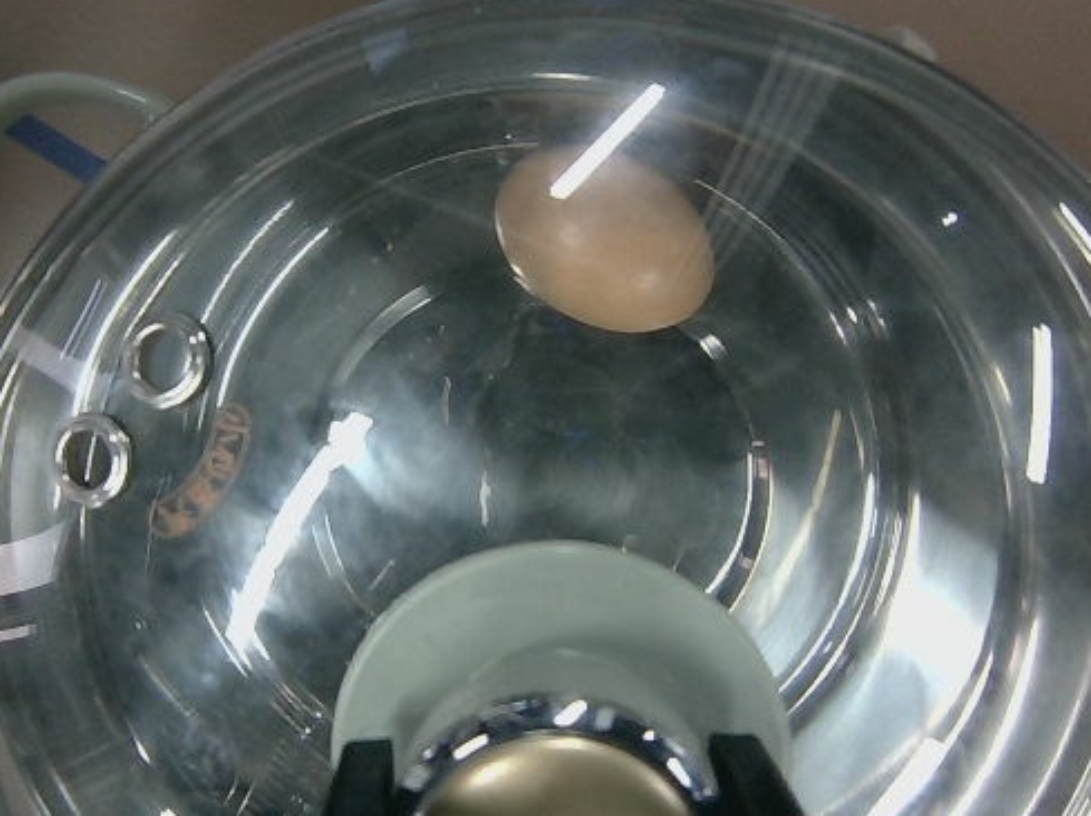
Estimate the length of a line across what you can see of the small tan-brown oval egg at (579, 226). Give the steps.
Real span ≈ 5.0 cm
Edges: (502, 187), (707, 290)
Span in the image = √((707 − 502)² + (290 − 187)²) = 229 px
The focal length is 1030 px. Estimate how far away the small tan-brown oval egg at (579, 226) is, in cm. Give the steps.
Depth = focal length × real span ÷ span in the image = 1030 × 5.0 ÷ 229 = 22.5 cm
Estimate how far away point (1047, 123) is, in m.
0.313
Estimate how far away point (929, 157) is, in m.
0.183
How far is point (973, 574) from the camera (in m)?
0.209
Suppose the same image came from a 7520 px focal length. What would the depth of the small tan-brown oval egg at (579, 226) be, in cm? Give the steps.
Depth = focal length × real span ÷ span in the image = 7520 × 5.0 ÷ 229 = 164.2 cm
